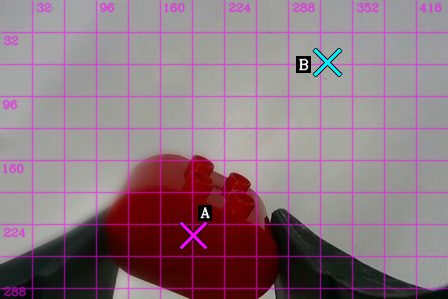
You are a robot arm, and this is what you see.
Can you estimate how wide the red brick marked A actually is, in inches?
Around 2.3 inches, I'd say.

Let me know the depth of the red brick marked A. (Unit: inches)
4.6 inches.

